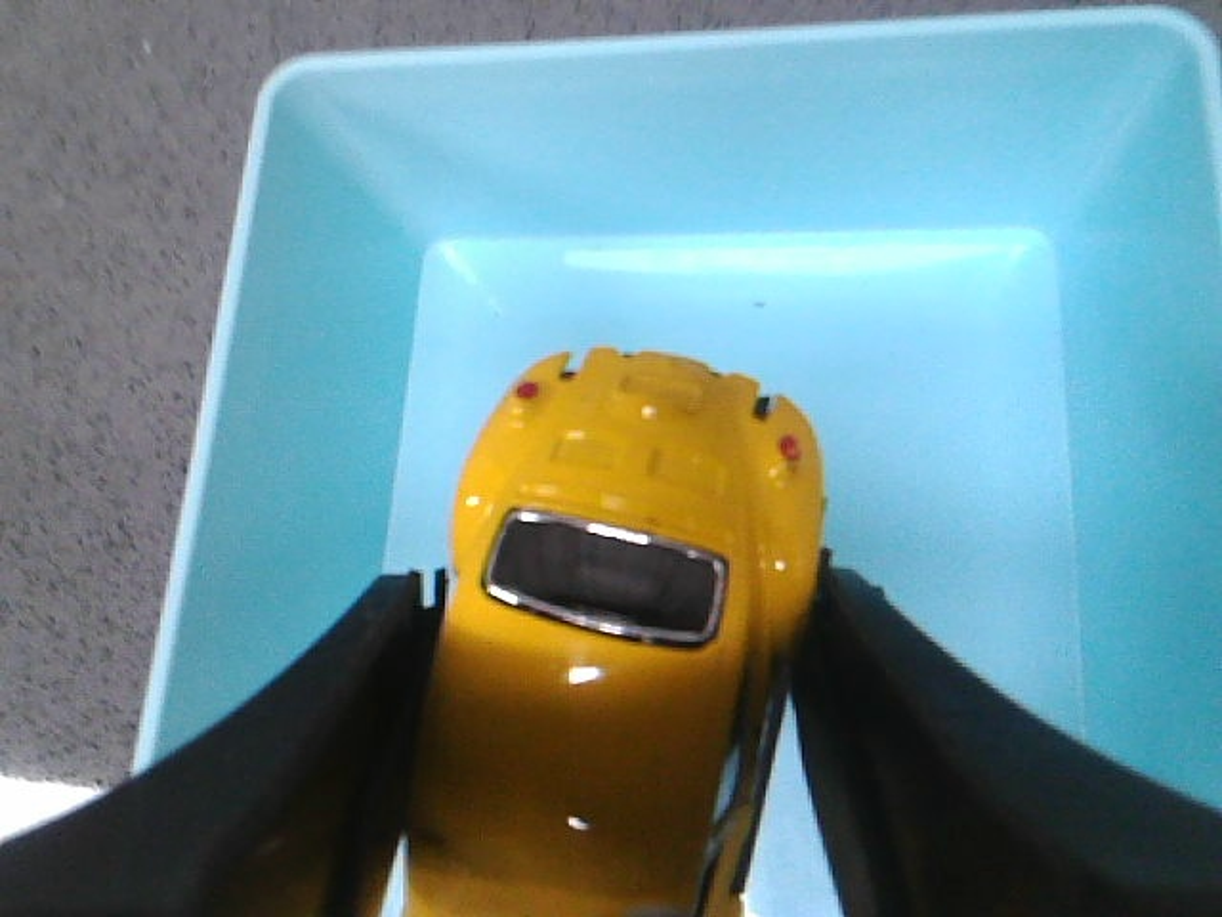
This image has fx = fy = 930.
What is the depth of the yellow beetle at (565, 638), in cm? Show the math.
Physical size ≈ 3.9 cm
Edge pixels: (442, 619), (779, 673)
Apparent size = √((779 - 442)² + (673 - 619)²) = 341 px
Distance = focal length × physical size / apparent size = 930 × 3.9 / 341 = 10.6 cm
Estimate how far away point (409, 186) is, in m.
0.312
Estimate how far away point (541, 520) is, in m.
0.102
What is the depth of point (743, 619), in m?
0.100
